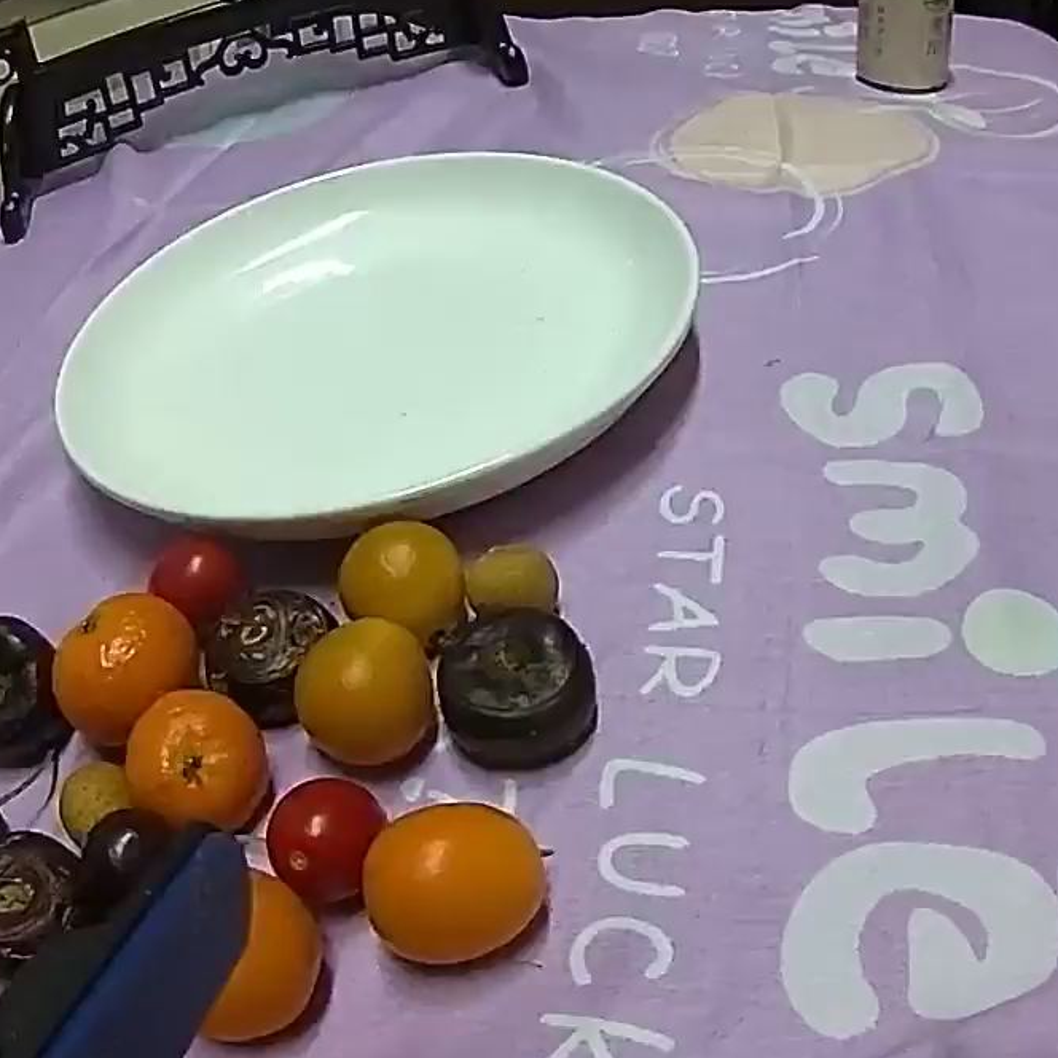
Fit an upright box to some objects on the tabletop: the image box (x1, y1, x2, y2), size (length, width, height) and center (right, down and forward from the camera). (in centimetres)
1. yellow round fruit: [362, 803, 547, 966]; [3.9, 2.9, 3.1]; [-1.6, 8.1, 20.5] cm
2. yellow round fruit: [293, 618, 435, 768]; [3.3, 2.9, 3.2]; [-4.0, 4.6, 24.6] cm
3. dark brown water chestnut: [437, 610, 598, 770]; [3.8, 3.5, 2.1]; [-0.3, 4.3, 24.9] cm

